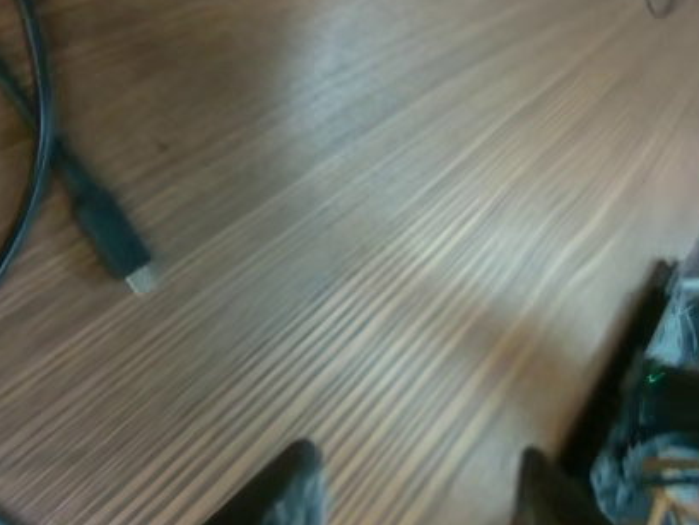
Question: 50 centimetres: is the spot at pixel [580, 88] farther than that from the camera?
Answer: nope

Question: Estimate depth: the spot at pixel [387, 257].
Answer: 24.4 centimetres

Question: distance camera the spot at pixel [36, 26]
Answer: 15.4 centimetres

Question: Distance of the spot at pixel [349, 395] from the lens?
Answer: 23.4 centimetres

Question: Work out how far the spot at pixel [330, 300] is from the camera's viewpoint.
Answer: 22.5 centimetres

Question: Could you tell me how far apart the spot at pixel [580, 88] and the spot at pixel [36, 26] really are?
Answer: 31.5 centimetres

